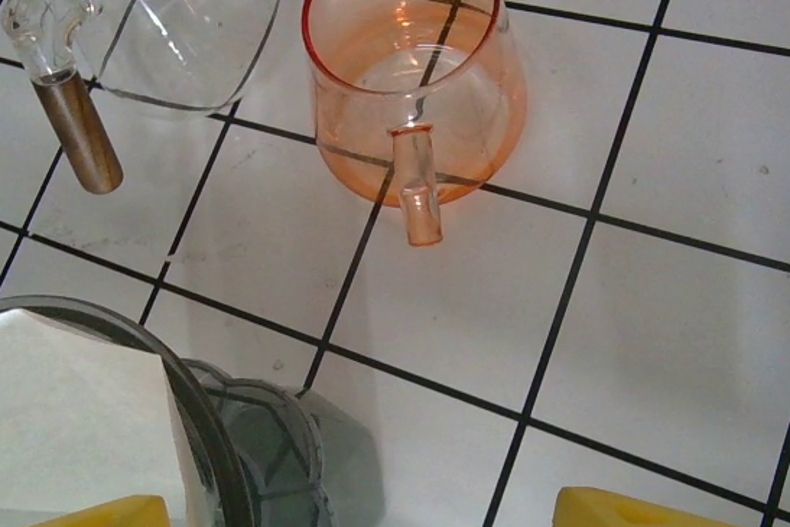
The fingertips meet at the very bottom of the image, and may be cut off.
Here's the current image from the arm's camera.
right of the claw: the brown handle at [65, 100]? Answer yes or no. no
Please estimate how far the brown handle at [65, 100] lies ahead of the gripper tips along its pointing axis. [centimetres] 19.5 cm
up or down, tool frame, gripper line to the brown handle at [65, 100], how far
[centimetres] 4.5 cm up
